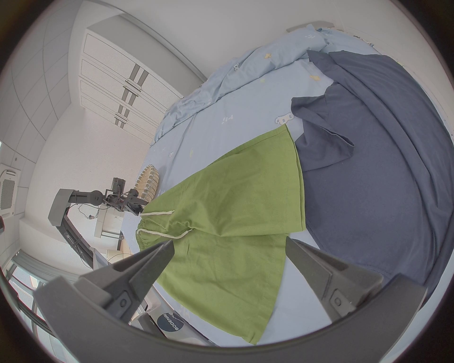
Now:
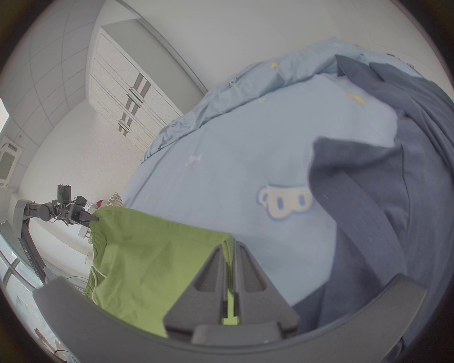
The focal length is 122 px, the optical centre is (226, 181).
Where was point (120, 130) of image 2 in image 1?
[117, 123]
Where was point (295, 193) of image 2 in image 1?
[288, 115]
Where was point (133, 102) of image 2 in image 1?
[129, 92]
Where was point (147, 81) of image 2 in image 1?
[144, 71]
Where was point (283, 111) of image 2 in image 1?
[277, 87]
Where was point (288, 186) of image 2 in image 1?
[285, 114]
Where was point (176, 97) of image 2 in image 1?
[174, 81]
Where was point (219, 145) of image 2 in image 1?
[244, 108]
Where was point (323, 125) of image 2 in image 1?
[296, 92]
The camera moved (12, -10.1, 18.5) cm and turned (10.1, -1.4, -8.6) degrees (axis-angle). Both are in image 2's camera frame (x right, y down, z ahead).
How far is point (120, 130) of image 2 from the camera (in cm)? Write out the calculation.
Match in image 1: (117, 123)
Lens distortion: too large to triangulate
Depth ≈ 160.7 cm
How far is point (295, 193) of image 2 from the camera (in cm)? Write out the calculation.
Match in image 1: (288, 115)
Lens distortion: too large to triangulate
Depth ≈ 9.8 cm
